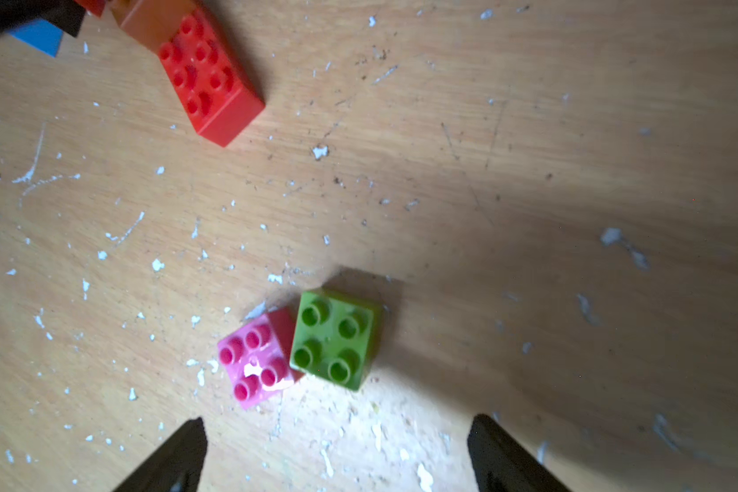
Question: To line up with the small square pink plastic brick at pixel (x=254, y=352), should the gripper slide right or left?
A: left B: right
Answer: A

Question: If the gripper's fingertips can travel only 10 mm, is the green brick at pixel (x=337, y=329) out of reach?
A: Yes B: No
Answer: A

Question: do the fingertips undershoot the small square pink plastic brick at pixel (x=254, y=352) when the gripper goes 70 mm forward?
A: No B: Yes
Answer: A

